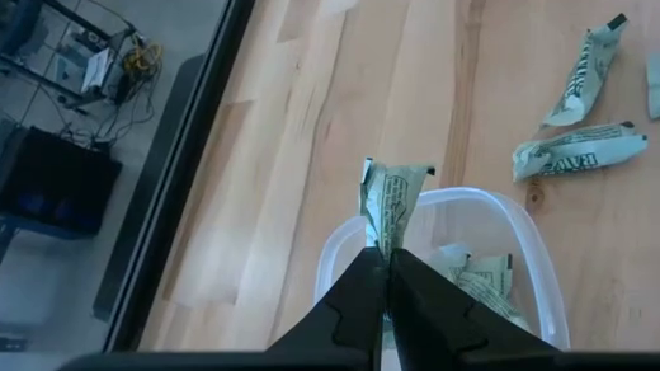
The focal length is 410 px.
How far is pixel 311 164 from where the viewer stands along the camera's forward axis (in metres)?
0.281

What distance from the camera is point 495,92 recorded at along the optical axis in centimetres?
21.5

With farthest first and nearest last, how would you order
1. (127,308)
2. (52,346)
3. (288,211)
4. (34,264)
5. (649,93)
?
(34,264) > (52,346) > (127,308) > (288,211) > (649,93)

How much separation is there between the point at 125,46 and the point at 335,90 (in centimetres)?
310.1

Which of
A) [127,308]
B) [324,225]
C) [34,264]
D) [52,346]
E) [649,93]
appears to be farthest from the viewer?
[34,264]

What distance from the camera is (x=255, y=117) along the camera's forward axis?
0.340 meters

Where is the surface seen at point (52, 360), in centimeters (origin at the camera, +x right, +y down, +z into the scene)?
(-144.7, 91.3, 217.4)

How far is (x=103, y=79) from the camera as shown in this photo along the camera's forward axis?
108.51 inches

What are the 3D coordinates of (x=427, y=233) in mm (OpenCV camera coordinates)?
(50, 25, 210)

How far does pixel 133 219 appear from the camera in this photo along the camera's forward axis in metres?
2.158

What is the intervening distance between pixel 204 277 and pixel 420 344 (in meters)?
0.259

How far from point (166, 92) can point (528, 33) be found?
2514mm

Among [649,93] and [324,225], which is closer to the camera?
[649,93]

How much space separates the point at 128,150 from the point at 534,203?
2636 mm

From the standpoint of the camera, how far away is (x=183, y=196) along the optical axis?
35.5cm

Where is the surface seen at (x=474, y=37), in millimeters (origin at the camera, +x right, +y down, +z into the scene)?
(84, -86, 236)

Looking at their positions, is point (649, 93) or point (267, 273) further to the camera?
point (267, 273)

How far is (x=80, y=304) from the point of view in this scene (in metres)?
2.189

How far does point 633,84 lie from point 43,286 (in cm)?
307.9

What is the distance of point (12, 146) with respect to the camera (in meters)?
2.163

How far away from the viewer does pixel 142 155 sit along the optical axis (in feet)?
7.724

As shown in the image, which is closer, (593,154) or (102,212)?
(593,154)

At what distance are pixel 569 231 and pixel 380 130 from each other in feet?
0.404
